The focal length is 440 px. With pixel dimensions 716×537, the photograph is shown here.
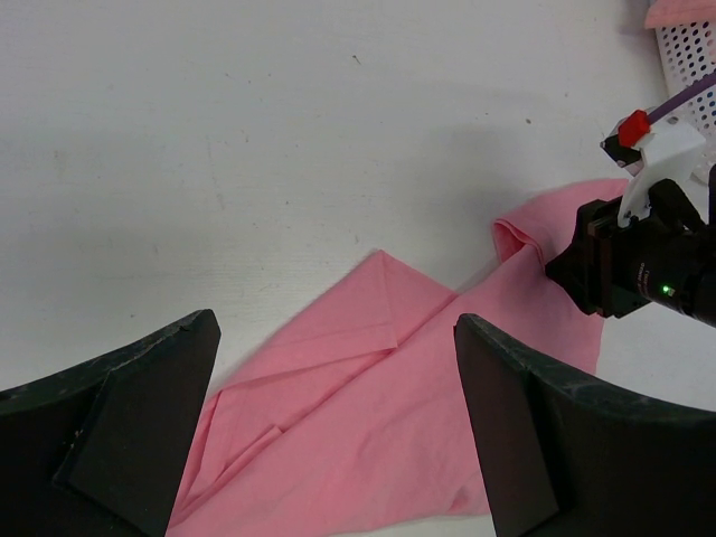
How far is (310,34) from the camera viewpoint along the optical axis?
41.0 centimetres

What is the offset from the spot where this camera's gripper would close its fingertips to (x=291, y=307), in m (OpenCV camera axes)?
(-0.043, 0.012, 0.216)

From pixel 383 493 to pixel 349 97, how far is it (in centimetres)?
34.9

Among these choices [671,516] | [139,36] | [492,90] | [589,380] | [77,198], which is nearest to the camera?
[671,516]

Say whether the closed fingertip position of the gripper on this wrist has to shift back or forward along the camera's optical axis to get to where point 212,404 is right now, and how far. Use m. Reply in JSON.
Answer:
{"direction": "forward", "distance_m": 0.177}

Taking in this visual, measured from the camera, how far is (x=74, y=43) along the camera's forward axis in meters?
0.34

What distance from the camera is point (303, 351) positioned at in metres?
0.36

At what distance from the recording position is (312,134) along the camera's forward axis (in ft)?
1.30

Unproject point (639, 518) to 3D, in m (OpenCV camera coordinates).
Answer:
(0.040, 0.034, 0.060)

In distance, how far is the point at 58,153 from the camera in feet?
1.06

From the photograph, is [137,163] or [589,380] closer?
[589,380]

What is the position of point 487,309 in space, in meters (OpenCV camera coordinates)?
(0.130, 0.035, 0.415)

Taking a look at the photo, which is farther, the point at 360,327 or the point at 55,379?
the point at 360,327

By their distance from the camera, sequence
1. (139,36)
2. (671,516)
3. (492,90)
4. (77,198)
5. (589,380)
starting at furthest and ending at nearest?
(492,90)
(139,36)
(77,198)
(589,380)
(671,516)

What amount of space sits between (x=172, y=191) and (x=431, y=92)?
0.27 m

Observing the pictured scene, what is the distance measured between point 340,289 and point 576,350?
257 millimetres

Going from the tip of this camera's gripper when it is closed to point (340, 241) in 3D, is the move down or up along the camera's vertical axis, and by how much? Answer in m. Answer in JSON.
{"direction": "up", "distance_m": 0.045}

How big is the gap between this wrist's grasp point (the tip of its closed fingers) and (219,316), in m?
0.22

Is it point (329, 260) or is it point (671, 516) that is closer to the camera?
point (671, 516)

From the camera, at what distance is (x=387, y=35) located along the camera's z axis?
43.9cm

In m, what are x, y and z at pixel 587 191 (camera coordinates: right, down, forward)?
(0.271, -0.092, 0.495)

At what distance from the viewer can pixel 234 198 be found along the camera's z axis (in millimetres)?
363

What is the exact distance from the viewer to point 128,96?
0.35m

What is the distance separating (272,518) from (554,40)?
0.58m

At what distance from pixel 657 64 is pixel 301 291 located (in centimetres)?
57.3

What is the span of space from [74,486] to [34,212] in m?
0.31

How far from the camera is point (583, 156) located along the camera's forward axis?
1.656ft
